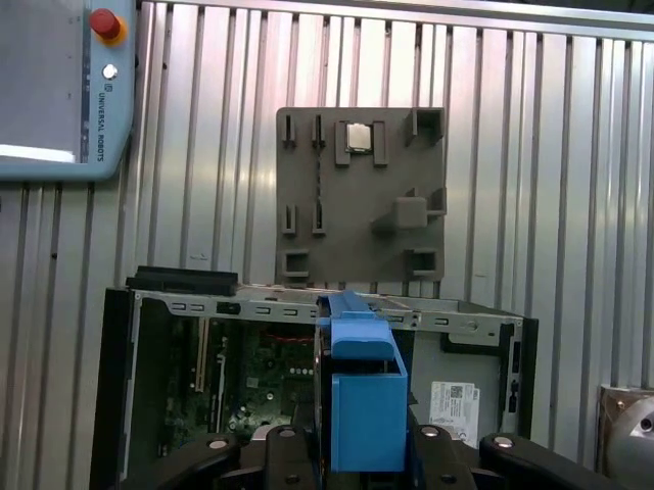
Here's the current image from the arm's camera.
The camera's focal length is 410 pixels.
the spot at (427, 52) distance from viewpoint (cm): 52.0
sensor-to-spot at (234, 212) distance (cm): 50.8
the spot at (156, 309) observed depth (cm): 38.4
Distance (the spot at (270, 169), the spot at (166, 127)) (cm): 14.2
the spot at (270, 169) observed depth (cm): 50.8
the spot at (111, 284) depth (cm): 50.0
